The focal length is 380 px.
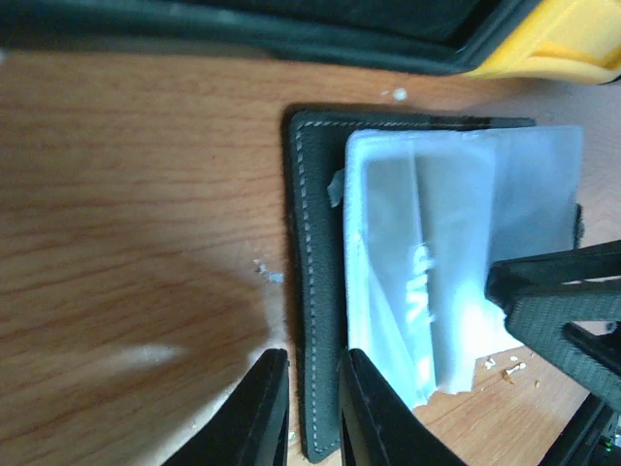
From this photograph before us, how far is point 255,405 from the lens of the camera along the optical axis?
66 mm

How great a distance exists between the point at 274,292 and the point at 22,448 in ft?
0.193

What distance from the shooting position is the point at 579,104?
24.0cm

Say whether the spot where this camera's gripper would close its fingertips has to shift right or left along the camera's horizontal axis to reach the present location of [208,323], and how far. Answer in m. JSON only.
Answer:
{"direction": "left", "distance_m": 0.025}

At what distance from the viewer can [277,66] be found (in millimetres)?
92

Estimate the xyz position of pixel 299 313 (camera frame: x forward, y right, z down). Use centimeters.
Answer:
(10.8, -0.2, 2.2)

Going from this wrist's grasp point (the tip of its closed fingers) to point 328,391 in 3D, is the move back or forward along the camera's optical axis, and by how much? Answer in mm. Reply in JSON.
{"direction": "forward", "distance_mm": 19}

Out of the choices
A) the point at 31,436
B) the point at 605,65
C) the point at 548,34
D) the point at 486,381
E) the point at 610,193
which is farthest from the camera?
the point at 610,193

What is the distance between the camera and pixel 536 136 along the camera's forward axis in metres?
0.160

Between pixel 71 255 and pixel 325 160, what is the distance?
63 mm

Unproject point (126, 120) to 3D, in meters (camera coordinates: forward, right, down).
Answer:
(0.072, -0.035, -0.022)

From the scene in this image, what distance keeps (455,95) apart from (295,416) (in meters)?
0.127

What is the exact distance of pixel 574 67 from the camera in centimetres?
12.8

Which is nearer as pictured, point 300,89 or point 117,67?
point 117,67

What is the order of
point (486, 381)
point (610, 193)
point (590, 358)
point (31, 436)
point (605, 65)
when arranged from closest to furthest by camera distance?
point (31, 436)
point (590, 358)
point (605, 65)
point (486, 381)
point (610, 193)

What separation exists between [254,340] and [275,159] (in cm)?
4.7

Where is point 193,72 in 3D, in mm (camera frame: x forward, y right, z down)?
(79, -24, -34)

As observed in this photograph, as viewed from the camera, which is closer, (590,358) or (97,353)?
(97,353)

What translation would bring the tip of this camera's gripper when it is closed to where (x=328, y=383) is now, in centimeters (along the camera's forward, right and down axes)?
(1.8, 0.5, 1.0)

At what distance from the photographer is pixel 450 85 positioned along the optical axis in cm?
14.2

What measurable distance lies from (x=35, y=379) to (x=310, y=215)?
6.7 centimetres

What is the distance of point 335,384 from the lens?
0.115 metres

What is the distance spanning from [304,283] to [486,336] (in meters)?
0.096

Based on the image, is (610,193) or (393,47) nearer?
(393,47)

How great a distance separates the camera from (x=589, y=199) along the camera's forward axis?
284mm

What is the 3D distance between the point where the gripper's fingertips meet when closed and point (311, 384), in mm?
18

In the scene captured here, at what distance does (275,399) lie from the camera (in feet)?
0.247
